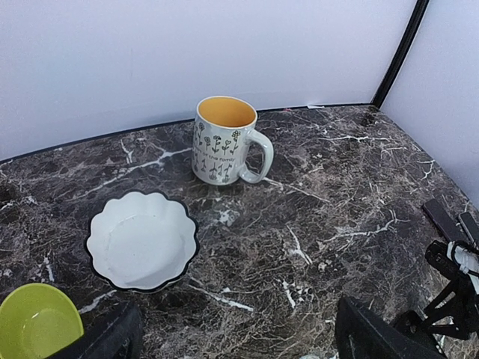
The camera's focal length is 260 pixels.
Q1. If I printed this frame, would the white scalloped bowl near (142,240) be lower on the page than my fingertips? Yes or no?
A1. No.

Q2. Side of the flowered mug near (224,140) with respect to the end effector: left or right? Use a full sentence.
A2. In the photo, the flowered mug near (224,140) is found to the left of the gripper.

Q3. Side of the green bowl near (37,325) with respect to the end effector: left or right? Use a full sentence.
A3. In the photo, the green bowl near (37,325) is found to the left of the gripper.

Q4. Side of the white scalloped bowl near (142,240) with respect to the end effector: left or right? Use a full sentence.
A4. In the photo, the white scalloped bowl near (142,240) is found to the left of the gripper.

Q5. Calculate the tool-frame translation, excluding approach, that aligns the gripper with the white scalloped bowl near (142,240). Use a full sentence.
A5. The alignment correction needed for the white scalloped bowl near (142,240) in gripper coordinates is 12.2cm left and 11.3cm down.

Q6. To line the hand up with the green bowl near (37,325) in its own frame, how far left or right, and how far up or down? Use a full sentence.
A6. In the end effector's frame, pointing the fingers straight at the green bowl near (37,325) calls for a shift of 22.8cm left and 14.7cm down.

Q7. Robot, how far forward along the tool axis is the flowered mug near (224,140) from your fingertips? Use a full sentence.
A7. In the pointing direction, the distance still to close between the jaws and the flowered mug near (224,140) is 27.2cm.

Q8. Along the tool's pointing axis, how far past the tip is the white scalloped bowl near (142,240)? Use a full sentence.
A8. The gripper's remaining advance to be level with the white scalloped bowl near (142,240) is 19.5cm.

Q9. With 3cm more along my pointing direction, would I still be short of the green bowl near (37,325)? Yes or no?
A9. Yes

